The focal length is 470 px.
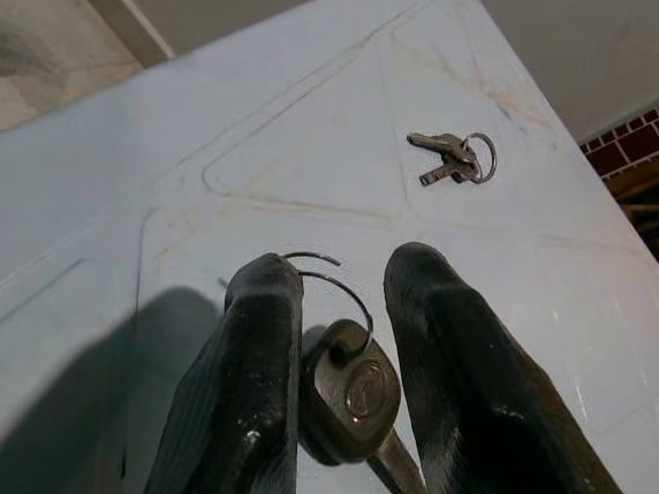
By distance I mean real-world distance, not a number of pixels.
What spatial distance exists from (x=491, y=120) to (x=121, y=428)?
0.290 m

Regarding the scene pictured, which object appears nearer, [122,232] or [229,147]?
[122,232]

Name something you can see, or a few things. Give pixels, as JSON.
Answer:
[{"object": "wire ring", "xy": [371, 313]}]

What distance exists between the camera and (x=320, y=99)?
189 millimetres

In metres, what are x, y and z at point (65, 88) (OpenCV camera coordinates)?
(-0.517, -0.311, 0.896)

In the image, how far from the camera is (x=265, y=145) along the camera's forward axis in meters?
0.157

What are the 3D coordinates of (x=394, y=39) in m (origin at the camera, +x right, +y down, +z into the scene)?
(0.036, -0.114, 0.258)

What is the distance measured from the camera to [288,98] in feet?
0.575

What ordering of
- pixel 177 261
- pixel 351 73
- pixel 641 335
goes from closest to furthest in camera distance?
1. pixel 177 261
2. pixel 351 73
3. pixel 641 335

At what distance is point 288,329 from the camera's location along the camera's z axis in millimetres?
74

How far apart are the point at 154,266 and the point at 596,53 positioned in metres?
0.852

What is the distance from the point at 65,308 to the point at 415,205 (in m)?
0.148

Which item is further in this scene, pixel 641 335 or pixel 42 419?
pixel 641 335

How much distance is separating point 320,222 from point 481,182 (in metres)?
0.132

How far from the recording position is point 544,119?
1.321 feet

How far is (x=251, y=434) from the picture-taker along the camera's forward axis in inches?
2.21

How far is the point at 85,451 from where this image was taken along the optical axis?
8.8 cm

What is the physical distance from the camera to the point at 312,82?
18.9cm
